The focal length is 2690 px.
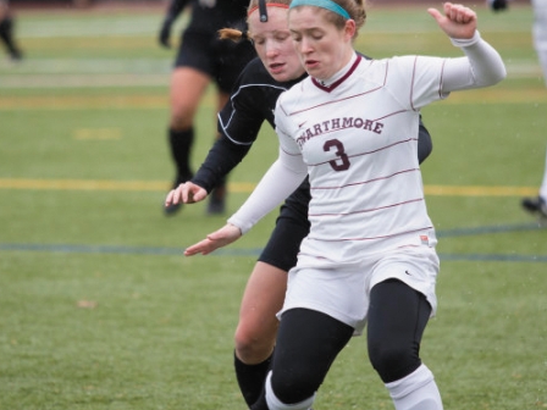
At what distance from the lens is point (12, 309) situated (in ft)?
48.3

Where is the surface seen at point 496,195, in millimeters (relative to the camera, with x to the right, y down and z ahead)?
(1709, -70, 20760)

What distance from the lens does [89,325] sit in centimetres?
1398

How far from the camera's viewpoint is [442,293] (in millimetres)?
15069

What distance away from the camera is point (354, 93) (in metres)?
8.54

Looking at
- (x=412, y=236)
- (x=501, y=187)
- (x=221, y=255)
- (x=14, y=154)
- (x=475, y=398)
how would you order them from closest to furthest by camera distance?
(x=412, y=236), (x=475, y=398), (x=221, y=255), (x=501, y=187), (x=14, y=154)

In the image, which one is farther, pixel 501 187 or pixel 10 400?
pixel 501 187

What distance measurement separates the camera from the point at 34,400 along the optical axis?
1134cm

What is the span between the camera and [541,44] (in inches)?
739

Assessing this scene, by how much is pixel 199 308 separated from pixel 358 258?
627 centimetres

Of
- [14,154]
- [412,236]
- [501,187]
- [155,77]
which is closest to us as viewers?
[412,236]

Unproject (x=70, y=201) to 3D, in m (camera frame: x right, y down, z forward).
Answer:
(-1.62, -0.02, 21.39)

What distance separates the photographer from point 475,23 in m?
8.16

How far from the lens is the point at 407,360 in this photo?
26.5 feet

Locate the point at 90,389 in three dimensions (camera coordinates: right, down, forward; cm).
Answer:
(-79, 80, 1163)

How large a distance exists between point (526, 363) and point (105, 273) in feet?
15.2

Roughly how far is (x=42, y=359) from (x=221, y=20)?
7.70 meters

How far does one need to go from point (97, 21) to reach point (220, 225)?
1732 inches

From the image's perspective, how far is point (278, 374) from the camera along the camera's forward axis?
8495mm

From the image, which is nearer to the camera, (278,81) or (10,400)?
(278,81)

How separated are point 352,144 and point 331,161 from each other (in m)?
0.13

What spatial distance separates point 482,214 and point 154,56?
2579cm

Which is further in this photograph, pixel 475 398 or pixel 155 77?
pixel 155 77
